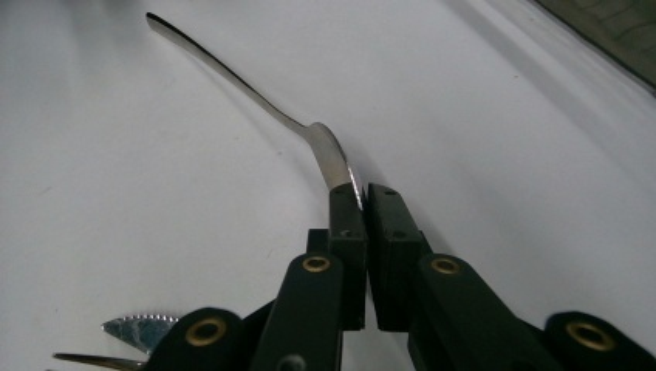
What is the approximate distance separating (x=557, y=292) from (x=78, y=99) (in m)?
0.224

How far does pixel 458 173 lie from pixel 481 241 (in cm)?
2.6

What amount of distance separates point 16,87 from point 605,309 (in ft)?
0.925

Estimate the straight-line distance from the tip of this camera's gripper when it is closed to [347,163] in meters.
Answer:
0.020

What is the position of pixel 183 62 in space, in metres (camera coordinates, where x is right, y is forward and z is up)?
(-0.074, 0.172, 0.063)

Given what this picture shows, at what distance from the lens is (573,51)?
0.447ft

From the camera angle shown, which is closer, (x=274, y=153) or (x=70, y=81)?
(x=274, y=153)

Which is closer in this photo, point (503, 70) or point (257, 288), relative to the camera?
point (257, 288)

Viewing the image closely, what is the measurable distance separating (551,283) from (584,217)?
0.026 metres

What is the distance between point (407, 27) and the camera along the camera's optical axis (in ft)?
0.515

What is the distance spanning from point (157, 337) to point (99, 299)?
0.102ft

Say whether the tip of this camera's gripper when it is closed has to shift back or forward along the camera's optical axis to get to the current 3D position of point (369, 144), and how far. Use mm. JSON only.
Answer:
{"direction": "forward", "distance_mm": 20}

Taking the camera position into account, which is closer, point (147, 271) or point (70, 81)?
point (147, 271)

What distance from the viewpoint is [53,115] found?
170 millimetres

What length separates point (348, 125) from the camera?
13.8 cm

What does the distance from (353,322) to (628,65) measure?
0.141 m

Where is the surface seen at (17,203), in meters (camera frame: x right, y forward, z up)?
(-0.137, 0.148, -0.008)

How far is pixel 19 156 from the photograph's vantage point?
0.527ft

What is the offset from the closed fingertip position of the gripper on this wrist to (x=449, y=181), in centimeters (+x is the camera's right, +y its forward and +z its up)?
(3.5, 0.8, 0.8)

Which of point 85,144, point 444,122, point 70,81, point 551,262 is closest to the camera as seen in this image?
point 551,262

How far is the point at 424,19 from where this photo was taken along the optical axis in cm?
15.8

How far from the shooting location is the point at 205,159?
14.2 centimetres

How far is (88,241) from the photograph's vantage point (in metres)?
0.133

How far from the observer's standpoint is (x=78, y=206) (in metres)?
0.142

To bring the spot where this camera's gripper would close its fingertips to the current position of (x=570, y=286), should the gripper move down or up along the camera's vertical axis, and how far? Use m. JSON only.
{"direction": "down", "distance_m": 0.024}

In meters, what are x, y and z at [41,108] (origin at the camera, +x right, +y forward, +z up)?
(-0.149, 0.173, 0.040)

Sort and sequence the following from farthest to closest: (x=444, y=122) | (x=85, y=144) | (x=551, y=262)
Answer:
(x=85, y=144) > (x=444, y=122) > (x=551, y=262)
